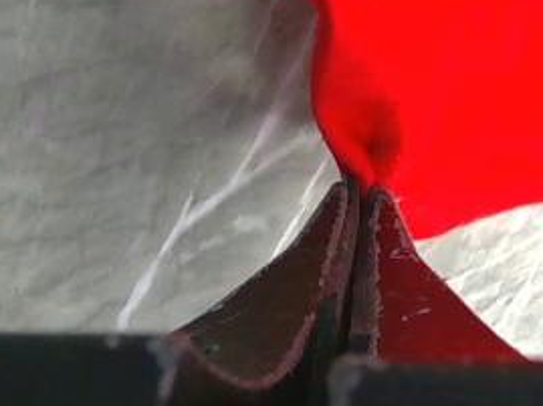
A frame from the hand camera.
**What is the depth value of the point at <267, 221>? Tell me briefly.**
The camera is 19.4 cm from the point at <267, 221>.

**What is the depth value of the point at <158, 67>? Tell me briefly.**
The camera is 16.0 cm from the point at <158, 67>.

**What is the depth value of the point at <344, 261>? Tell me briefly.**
The camera is 10.7 cm from the point at <344, 261>.

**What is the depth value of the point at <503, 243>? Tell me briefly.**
The camera is 24.2 cm from the point at <503, 243>.

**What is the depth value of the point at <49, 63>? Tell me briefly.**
The camera is 15.0 cm from the point at <49, 63>.

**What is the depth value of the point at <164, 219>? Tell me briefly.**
The camera is 18.1 cm from the point at <164, 219>.

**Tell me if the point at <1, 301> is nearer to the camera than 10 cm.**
no

